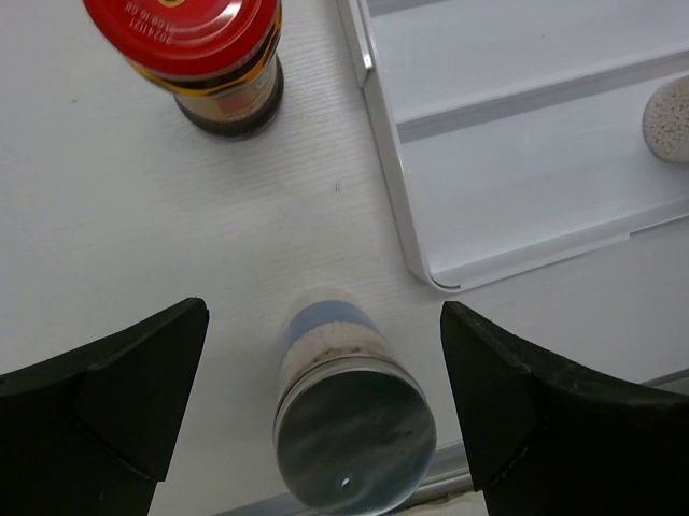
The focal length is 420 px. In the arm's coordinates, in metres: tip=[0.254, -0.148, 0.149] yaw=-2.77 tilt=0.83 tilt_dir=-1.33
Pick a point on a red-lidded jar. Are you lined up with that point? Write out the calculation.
Red-lidded jar: at (207, 51)
Spot straight below the gripper: (300, 272)
Offset right in the image ≈ -0.039 m
Offset up in the image ≈ 0.088 m
Image right, in the arm's axes = (cos(yaw), sin(yaw)) = (cos(-2.77), sin(-2.77)) = (-0.932, -0.363)
Image up, in the arm's axes = (-sin(yaw), cos(yaw)) = (0.363, -0.932)
Move = offset right * image right + offset up * image up = -0.039 * (-0.932, -0.363) + 0.088 * (0.363, -0.932) = (0.068, -0.068) m
Target = tip + move = (0.254, -0.148) + (0.068, -0.068) = (0.322, -0.216) m
Length of the move = sqrt(0.068^2 + (-0.068)^2) = 0.096 m
Lined up (within 0.02 m)? 0.096 >= 0.02, so no
